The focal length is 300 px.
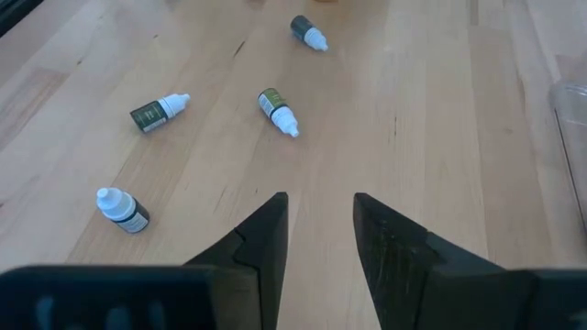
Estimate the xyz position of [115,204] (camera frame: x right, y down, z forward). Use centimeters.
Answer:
(-10.4, 2.4, 17.3)

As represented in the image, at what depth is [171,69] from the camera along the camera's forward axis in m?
0.281

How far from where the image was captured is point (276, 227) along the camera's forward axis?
77mm

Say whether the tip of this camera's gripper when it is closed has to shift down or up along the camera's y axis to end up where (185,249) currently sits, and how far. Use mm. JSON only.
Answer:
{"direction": "down", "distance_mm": 39}

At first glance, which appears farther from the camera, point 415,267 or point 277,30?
point 277,30

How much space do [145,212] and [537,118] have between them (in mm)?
347

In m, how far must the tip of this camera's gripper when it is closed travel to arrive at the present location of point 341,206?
0.116

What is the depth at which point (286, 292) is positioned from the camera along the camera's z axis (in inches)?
7.47

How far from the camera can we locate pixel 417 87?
0.936ft

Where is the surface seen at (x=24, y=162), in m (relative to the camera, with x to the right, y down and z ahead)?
(-0.205, -0.002, 0.224)

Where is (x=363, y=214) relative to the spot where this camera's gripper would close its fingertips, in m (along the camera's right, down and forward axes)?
(0.012, -0.003, -0.015)

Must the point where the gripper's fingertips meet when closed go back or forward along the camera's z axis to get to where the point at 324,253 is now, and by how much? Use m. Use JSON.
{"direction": "forward", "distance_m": 0.094}

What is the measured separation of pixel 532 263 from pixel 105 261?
0.963ft

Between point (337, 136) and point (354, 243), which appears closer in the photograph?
point (354, 243)

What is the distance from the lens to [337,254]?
0.668 feet

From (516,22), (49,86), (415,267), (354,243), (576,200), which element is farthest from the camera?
(516,22)

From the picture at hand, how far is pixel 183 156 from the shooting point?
9.24 inches

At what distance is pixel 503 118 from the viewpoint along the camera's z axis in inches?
10.71

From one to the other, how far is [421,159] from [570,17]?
0.307 meters

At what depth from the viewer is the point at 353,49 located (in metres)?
0.307

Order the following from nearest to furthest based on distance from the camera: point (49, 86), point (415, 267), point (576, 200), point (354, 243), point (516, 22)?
point (415, 267), point (354, 243), point (576, 200), point (49, 86), point (516, 22)

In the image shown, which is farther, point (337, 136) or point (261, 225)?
point (337, 136)

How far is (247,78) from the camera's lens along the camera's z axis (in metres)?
0.280

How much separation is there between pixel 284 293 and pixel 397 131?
6.42 inches

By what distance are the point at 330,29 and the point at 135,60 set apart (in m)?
0.202

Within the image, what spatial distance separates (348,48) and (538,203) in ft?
0.715

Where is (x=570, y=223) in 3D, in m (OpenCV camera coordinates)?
(0.213, 0.045, 0.224)
